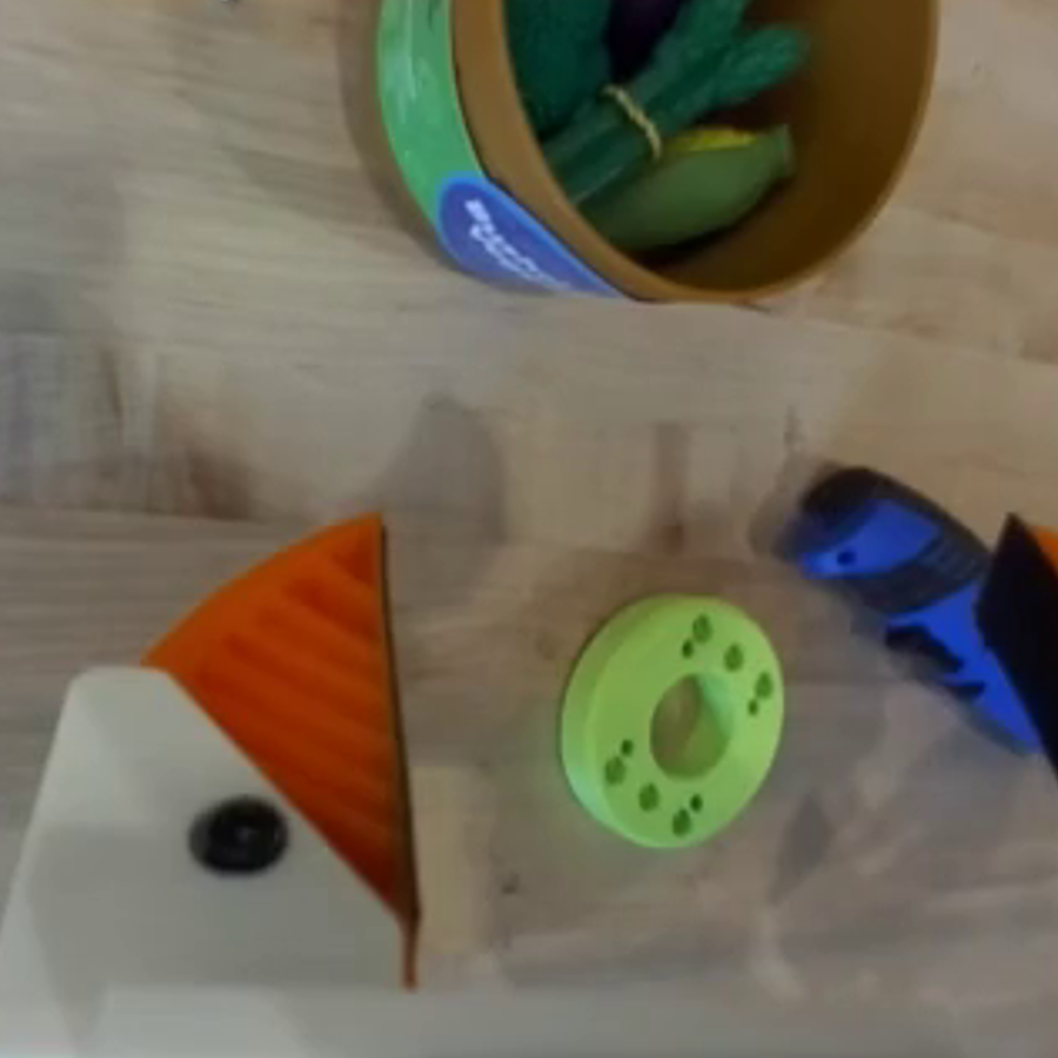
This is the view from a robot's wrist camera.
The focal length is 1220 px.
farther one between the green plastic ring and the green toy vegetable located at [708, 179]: the green plastic ring
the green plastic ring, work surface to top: 2 centimeters
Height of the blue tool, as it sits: 4 centimeters
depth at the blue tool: 44 centimeters
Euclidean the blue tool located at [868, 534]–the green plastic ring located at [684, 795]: 12 centimeters
